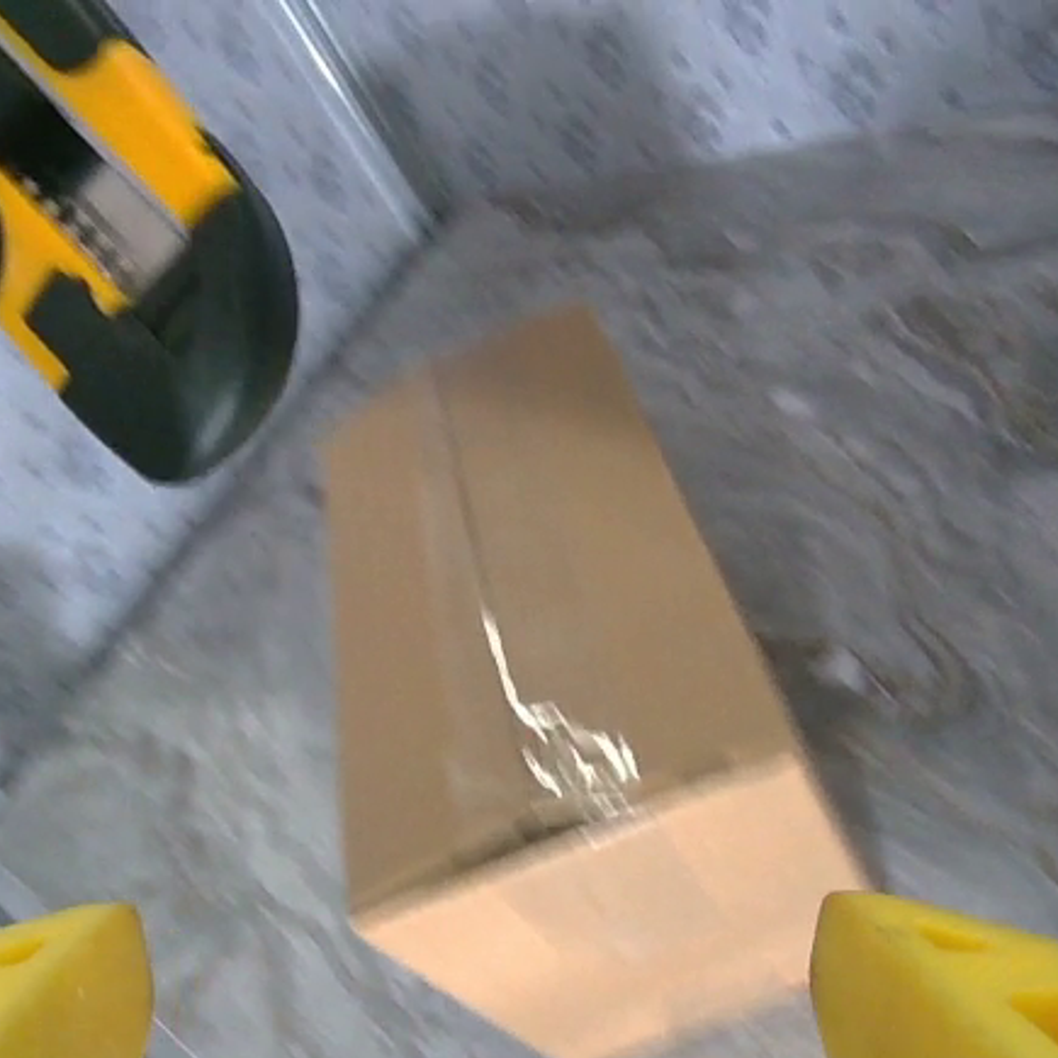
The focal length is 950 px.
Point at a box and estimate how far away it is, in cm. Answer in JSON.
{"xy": [594, 845], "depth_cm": 24.5}
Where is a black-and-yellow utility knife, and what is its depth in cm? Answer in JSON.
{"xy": [42, 152], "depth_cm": 12.7}
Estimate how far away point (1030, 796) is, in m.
0.35
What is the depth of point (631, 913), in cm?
27.3
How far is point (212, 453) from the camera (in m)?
0.13
